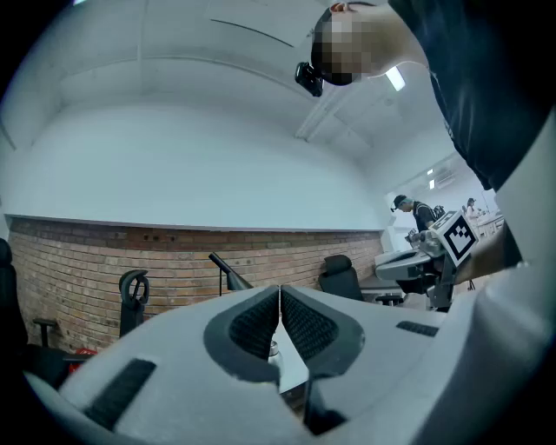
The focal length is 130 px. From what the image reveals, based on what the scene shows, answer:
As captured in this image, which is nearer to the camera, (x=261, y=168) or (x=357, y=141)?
(x=261, y=168)

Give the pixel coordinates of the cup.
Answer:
[274, 348]

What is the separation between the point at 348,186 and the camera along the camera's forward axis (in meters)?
1.905

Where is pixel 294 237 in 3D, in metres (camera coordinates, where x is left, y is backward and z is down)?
(-0.141, -1.226, 0.146)

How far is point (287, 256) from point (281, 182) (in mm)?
692

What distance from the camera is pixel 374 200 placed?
2.354 meters

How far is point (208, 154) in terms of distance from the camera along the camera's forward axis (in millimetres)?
939

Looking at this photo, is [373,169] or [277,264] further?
[373,169]

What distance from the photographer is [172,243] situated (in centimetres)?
73.4

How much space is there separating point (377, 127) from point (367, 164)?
2.827ft

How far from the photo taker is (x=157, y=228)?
0.708 metres

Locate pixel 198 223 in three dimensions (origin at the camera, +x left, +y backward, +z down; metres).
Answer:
(0.503, -0.744, 0.010)

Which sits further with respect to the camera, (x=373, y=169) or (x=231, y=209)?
(x=373, y=169)

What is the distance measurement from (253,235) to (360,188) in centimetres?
214.3

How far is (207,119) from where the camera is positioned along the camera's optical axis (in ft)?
3.463

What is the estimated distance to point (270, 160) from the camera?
49.35 inches

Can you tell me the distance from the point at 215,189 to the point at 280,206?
20.66 inches

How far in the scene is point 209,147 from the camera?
38.01 inches
